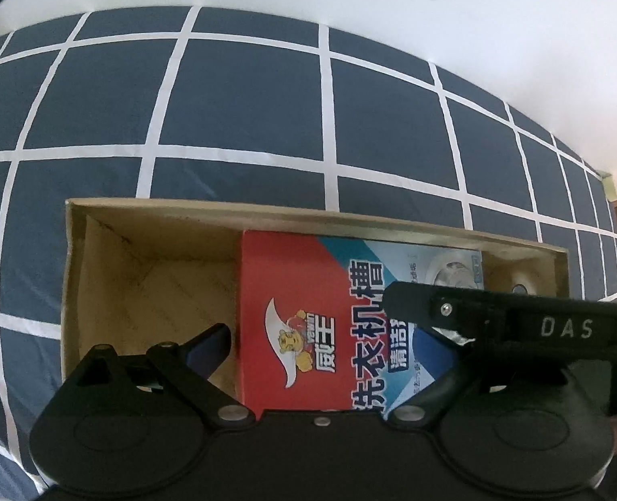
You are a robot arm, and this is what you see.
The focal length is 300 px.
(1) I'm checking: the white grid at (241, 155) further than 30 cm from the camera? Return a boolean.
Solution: false
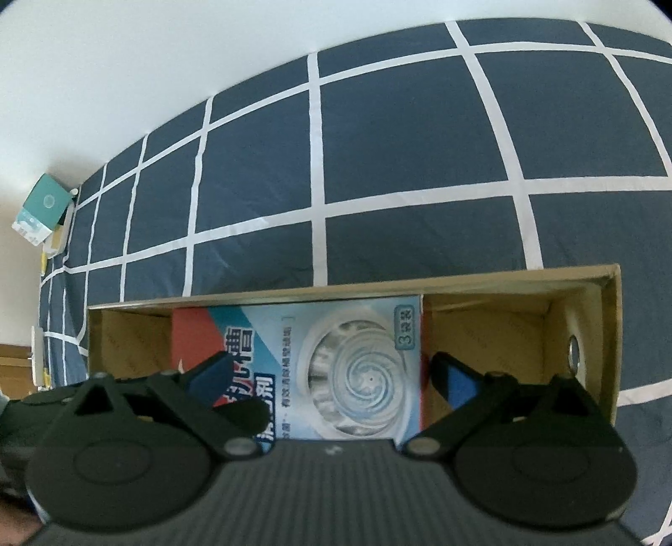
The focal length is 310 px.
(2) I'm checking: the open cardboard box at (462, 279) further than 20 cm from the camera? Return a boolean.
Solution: false
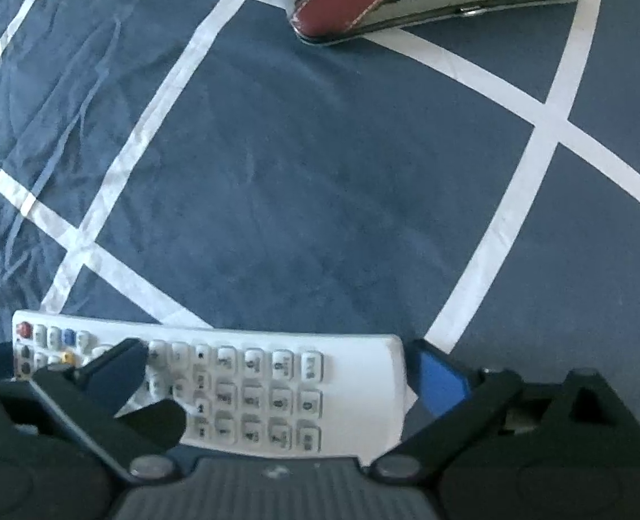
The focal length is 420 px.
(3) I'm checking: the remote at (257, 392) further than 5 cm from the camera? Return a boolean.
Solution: true
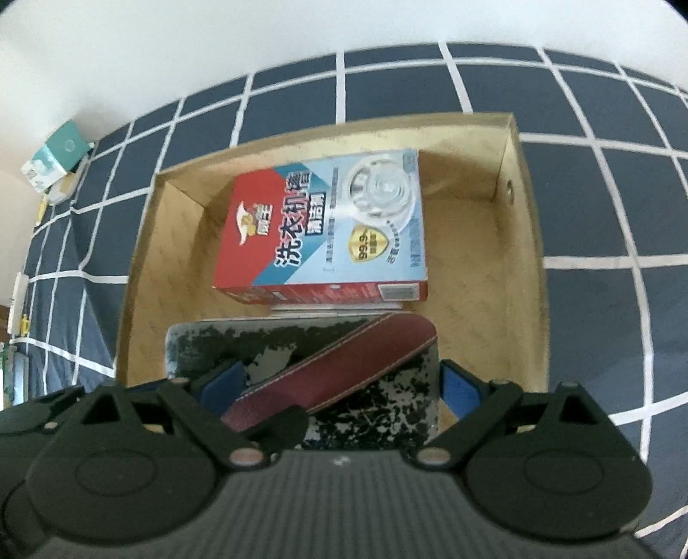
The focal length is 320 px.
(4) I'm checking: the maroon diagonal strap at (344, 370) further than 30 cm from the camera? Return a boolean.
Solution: false
